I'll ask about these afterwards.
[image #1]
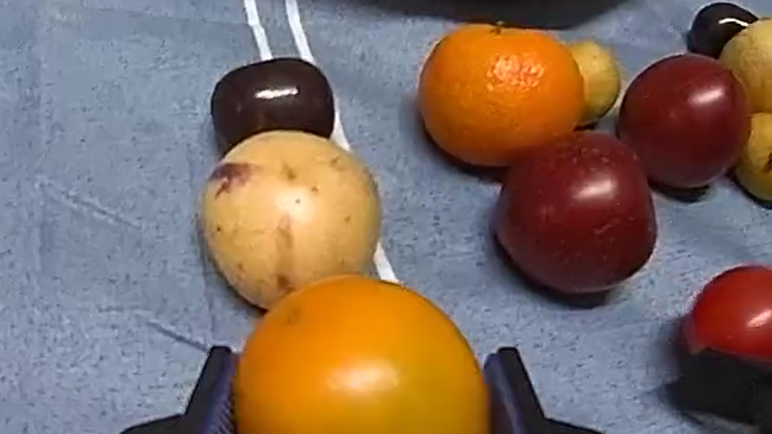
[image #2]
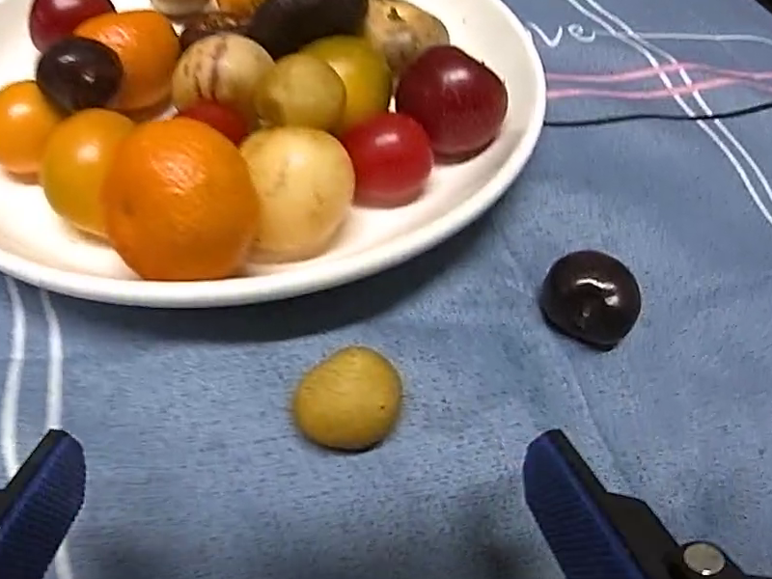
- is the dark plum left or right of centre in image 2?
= right
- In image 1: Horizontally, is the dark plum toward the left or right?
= left
